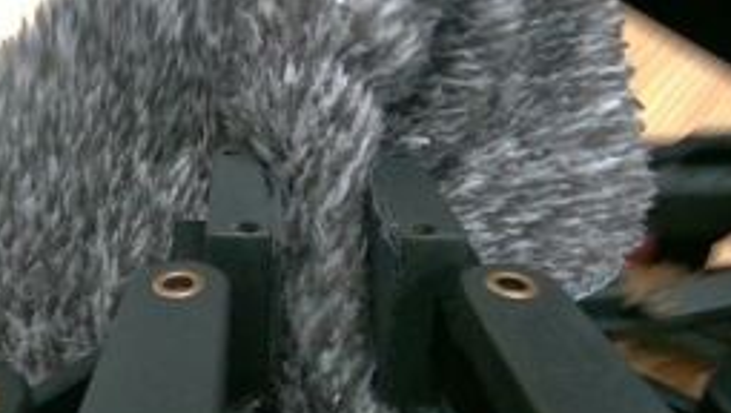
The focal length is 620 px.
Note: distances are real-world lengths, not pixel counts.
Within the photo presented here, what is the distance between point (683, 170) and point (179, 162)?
0.170 metres

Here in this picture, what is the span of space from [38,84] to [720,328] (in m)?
0.177

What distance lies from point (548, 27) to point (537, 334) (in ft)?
0.226

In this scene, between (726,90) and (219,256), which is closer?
(219,256)

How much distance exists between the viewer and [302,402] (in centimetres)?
9.4

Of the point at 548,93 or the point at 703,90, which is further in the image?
the point at 703,90

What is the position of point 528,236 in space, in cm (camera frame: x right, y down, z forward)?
(3.0, 0.6, 12.4)

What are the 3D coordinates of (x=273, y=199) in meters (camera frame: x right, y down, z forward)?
(-0.015, -0.001, 0.098)

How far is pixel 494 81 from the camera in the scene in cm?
11.5

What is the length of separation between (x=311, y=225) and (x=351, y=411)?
1.11 inches

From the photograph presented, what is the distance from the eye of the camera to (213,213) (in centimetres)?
8.7

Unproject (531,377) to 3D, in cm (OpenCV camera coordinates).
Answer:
(1.6, 1.7, 6.7)

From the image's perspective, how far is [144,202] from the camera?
11.1cm

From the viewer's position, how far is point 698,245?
8.43 inches

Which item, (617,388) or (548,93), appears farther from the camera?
(548,93)

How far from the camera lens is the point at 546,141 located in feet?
0.411

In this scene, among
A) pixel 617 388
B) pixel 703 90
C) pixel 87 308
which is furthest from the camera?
pixel 703 90

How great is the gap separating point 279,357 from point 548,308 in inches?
1.59

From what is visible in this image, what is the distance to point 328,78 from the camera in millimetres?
99

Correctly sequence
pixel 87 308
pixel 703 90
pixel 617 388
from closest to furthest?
pixel 617 388
pixel 87 308
pixel 703 90

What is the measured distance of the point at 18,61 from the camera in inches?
3.78

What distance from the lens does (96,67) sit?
10.1 centimetres
